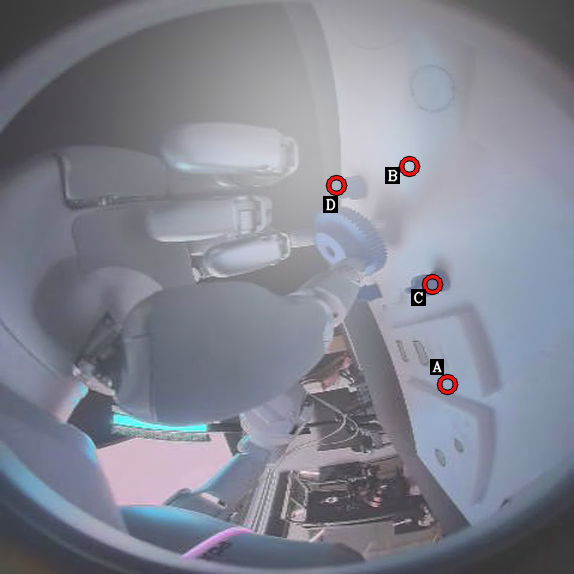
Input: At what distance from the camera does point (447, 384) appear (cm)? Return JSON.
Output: {"value_cm": 8.6}
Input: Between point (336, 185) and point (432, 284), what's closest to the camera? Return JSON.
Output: {"value": "point (432, 284)"}
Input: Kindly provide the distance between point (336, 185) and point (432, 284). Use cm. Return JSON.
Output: {"value_cm": 10.0}
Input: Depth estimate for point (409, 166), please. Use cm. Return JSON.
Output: {"value_cm": 6.9}
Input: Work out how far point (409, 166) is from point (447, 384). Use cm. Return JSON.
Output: {"value_cm": 15.2}
